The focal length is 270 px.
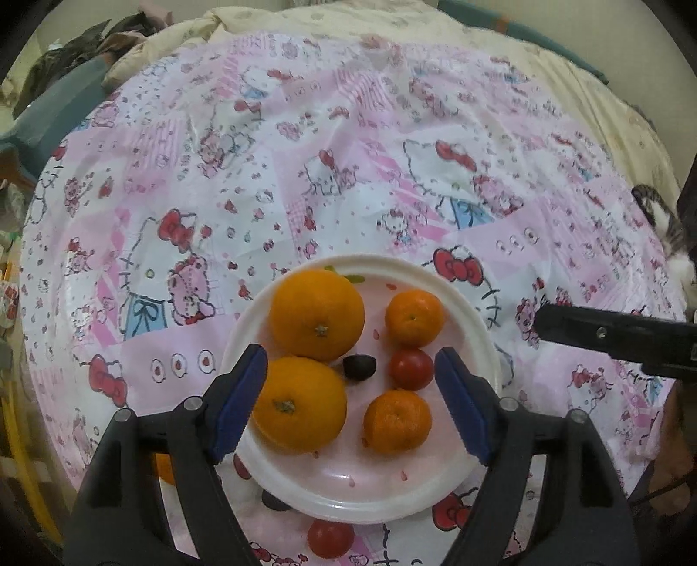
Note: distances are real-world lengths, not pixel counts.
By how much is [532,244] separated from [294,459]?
291 mm

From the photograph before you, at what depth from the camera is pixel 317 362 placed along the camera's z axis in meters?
0.163

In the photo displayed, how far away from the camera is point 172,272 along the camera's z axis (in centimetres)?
20.0

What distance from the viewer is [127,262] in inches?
7.78

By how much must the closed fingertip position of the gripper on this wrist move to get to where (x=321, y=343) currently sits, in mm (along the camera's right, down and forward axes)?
(-17, 4, 29)

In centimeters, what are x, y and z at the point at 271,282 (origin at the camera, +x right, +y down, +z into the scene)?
(-5.8, 0.2, 19.4)

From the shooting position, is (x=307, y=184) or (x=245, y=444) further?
(x=307, y=184)

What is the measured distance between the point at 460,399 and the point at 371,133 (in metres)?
0.319

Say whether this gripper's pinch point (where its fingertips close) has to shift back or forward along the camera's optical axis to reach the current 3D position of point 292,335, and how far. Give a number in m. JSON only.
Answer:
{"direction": "forward", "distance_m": 0.032}

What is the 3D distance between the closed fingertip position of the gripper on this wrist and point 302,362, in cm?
3.9

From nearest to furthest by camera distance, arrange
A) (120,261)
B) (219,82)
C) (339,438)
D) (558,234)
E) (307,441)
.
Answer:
(307,441) → (339,438) → (120,261) → (558,234) → (219,82)

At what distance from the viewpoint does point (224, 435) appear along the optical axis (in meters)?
0.064

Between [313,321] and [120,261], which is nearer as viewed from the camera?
[313,321]

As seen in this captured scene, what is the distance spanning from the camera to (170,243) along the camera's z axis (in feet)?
0.693

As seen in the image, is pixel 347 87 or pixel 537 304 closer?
pixel 537 304

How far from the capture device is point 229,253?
0.212 meters

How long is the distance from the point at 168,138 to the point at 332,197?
0.266m

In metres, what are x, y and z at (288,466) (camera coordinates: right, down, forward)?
(-0.042, 0.126, 0.146)

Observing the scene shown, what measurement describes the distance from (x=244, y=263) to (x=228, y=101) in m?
0.267

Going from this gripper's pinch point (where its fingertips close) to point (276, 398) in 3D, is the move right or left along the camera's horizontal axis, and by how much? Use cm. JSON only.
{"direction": "left", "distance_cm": 4.0}

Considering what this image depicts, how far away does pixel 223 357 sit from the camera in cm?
16.8

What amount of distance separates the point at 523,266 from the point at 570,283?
0.256 feet

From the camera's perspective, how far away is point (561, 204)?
25.5 cm

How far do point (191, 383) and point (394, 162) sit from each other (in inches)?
11.56

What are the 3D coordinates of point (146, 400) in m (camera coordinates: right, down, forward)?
(-0.161, 0.096, 0.151)

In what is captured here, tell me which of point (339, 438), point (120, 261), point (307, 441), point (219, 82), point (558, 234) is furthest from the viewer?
point (219, 82)

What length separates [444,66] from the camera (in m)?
0.410
